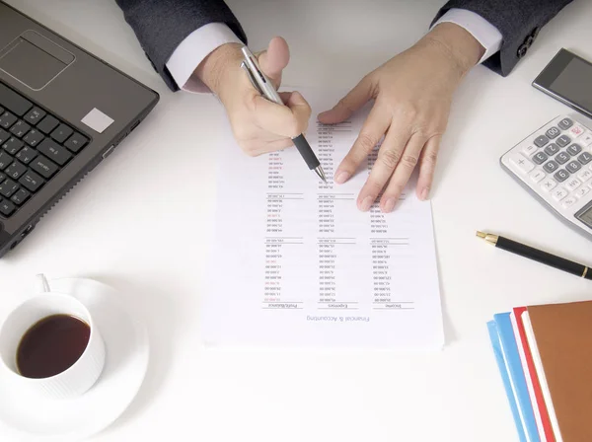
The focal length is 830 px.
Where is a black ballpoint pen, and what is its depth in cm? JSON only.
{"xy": [276, 99], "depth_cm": 73.3}
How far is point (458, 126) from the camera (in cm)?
82.0
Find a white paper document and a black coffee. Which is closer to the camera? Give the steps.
White paper document: pixel (317, 254), depth ≈ 74.8 cm
Black coffee: pixel (52, 345), depth ≈ 66.7 cm
Comparison: 66.7 < 74.8
Answer: black coffee
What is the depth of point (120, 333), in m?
0.71
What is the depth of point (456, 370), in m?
0.70
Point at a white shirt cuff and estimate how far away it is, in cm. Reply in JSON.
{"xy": [197, 54], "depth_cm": 81.7}
